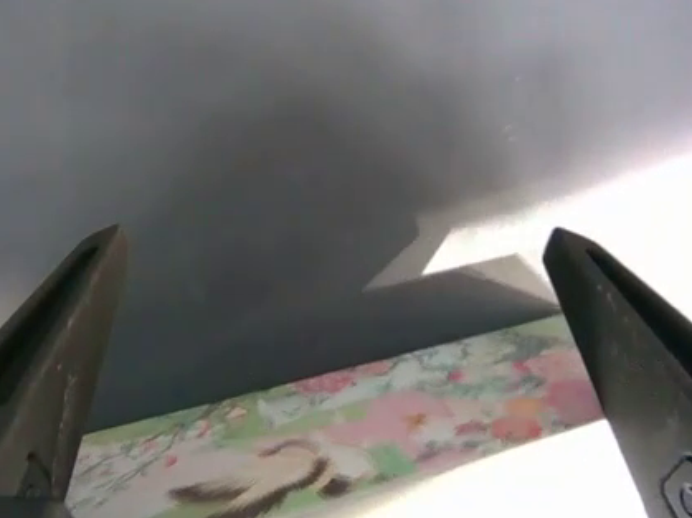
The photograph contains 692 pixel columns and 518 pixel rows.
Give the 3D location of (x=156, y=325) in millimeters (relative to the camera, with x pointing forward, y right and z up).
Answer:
(141, -51, -18)

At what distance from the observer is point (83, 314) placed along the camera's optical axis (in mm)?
95

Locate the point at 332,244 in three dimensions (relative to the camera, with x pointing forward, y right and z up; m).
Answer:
(0.152, -0.004, 0.004)

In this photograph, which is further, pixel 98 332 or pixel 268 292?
pixel 268 292

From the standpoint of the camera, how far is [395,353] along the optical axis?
0.164m

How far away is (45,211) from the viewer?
0.129 m

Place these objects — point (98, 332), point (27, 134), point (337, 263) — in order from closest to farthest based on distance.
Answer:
1. point (98, 332)
2. point (27, 134)
3. point (337, 263)

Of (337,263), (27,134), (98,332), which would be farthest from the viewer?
(337,263)

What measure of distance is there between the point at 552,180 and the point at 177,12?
11.7 centimetres

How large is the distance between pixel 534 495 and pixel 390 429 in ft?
0.259

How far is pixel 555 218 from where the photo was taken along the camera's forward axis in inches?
6.73

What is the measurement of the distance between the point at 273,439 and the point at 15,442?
6.3cm

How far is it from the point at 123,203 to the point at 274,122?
0.045 meters

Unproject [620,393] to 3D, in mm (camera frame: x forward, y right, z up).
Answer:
(103, 50, -25)

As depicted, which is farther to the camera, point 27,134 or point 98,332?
point 27,134

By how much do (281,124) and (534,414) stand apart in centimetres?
9.5

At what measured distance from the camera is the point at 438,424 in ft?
0.409

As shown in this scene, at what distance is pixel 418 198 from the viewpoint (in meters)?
0.158

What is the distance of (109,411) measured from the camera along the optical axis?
0.141m

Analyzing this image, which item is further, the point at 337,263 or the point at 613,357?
the point at 337,263

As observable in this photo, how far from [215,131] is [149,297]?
47mm

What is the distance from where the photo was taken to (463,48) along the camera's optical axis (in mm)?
158

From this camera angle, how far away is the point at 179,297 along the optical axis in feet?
0.465
